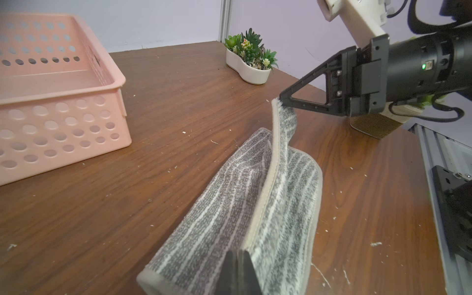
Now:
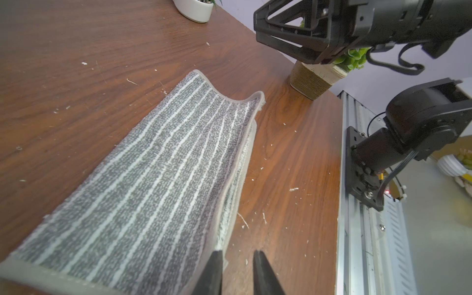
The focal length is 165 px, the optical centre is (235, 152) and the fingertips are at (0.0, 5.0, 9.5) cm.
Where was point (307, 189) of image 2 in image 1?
[394, 245]
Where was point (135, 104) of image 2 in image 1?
[218, 160]
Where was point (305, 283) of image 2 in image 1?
out of view
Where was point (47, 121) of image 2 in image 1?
[164, 178]
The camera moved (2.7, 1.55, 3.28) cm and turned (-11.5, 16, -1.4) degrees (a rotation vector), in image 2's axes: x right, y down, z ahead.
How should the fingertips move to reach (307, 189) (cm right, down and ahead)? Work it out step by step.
Match in image 1: (394, 245)
Lens distortion: small
Corrected for the turn = (394, 245) rotated by (11.5, -16, 1.4) degrees = (313, 196)
Disparity in y = 196 - 189 = 7 px, too small to triangulate
Depth by eye ≈ 24.2 cm
Right of the camera ≈ 10.6 cm
Down from the camera ≈ 5.0 cm
From the fingertips = (right, down, depth) - fingertips = (10.6, 5.0, 24.2) - (0.0, 5.0, 9.5) = (10.6, 0.0, 14.7) cm
Between the fingers? no
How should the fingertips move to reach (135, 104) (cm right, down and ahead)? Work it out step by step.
Match in image 1: (218, 160)
Lens distortion: small
Corrected for the turn = (218, 160) rotated by (11.5, -16, 1.4) degrees = (168, 125)
Disparity in x = 168 - 135 = 33 px
Pixels from centre = 168 - 235 = -67 px
Depth = (focal length × move right - pixels from centre × move ahead) / disparity = (165 × 2.7 - (-67) × 3.28) / 33 = (445.5 - (-219.76)) / 33 = 665.26 / 33 = 20.2 cm
Right of the camera ≈ -12.2 cm
Down from the camera ≈ -5.6 cm
From the fingertips = (right, down, depth) - fingertips = (-12.2, -5.6, 20.2) - (0.0, 5.0, 9.5) = (-12.2, -10.6, 10.7) cm
Between the fingers? no
